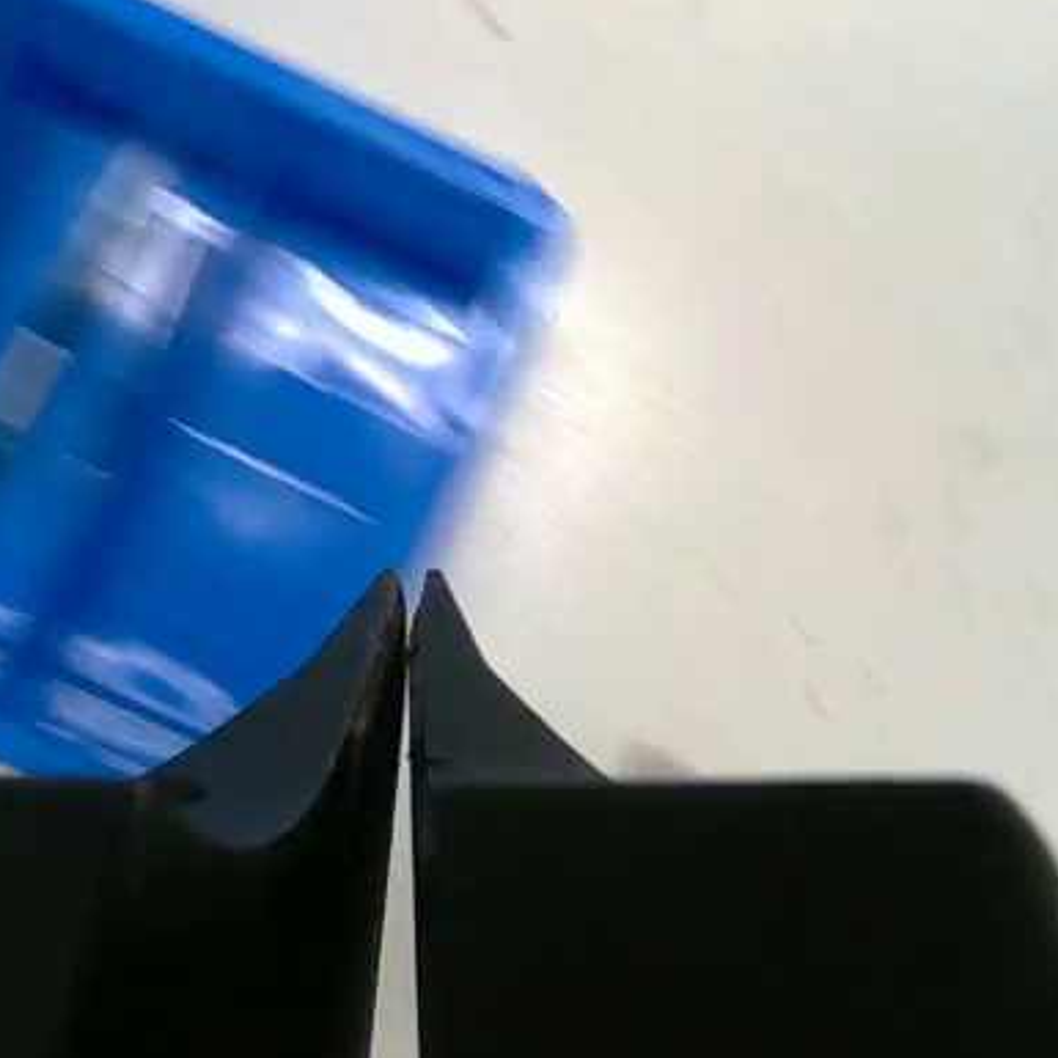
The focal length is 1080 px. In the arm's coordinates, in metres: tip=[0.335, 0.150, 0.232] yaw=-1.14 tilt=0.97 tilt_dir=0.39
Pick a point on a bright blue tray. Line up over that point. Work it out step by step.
Bright blue tray: at (83, 622)
Going straight down, the gripper lands at: (398, 578)
Gap right in the picture ≈ -0.105 m
Gap up in the picture ≈ -0.016 m
Picture right, in the arm's axes = (cos(yaw), sin(yaw)) = (cos(-1.14), sin(-1.14)) = (0.418, -0.909)
Picture up, in the arm's axes = (-sin(yaw), cos(yaw)) = (0.909, 0.418)
Move = gap right × picture right + gap up × picture up = -0.105 × (0.418, -0.909) + (-0.016) × (0.909, 0.418) = (-0.058, 0.089) m
Target = tip + move = (0.335, 0.150) + (-0.058, 0.089) = (0.277, 0.239) m
Length of the move = √((-0.058)² + 0.089²) = 0.106 m
Lined up before the move (within 0.02 m)? 0.106 ≥ 0.02, so no
